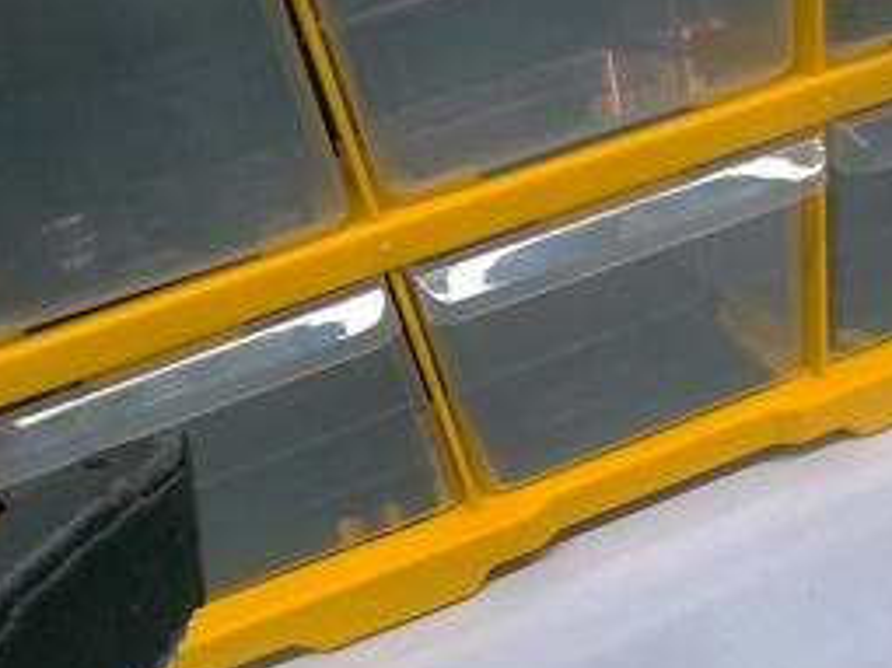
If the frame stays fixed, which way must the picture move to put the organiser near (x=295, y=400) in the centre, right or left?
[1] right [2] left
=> [1] right
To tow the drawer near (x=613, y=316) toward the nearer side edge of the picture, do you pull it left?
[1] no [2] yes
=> [1] no
